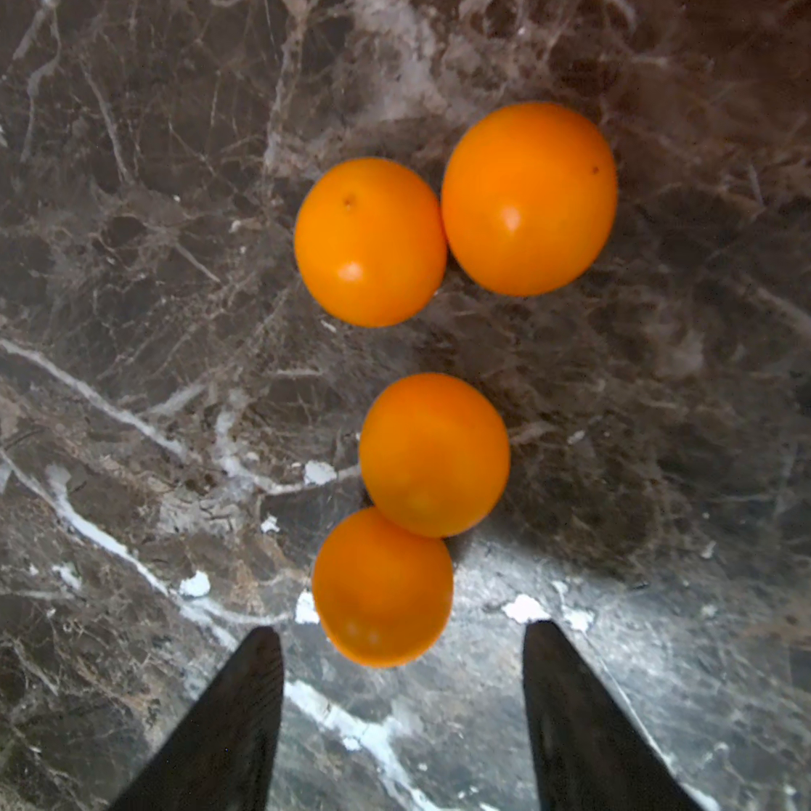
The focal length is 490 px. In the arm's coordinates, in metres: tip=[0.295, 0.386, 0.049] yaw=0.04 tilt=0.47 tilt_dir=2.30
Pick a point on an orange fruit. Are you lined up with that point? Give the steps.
Orange fruit: pixel (533, 173)
Where the gripper would land: (418, 624)
Gap right in the image ≈ 0.021 m
Gap up in the image ≈ 0.083 m
Image right, in the arm's axes = (cos(yaw), sin(yaw)) = (cos(0.04), sin(0.04)) = (0.999, 0.040)
Image up, in the arm's axes = (-sin(yaw), cos(yaw)) = (-0.040, 0.999)
Move = gap right × image right + gap up × image up = 0.021 × (0.999, 0.040) + 0.083 × (-0.040, 0.999) = (0.018, 0.084) m
Goal = tip + move = (0.295, 0.386) + (0.018, 0.084) = (0.313, 0.470) m
Distance to move = √(0.018² + 0.084²) = 0.086 m
Lined up (within 0.02 m)? 0.086 ≥ 0.02, so no
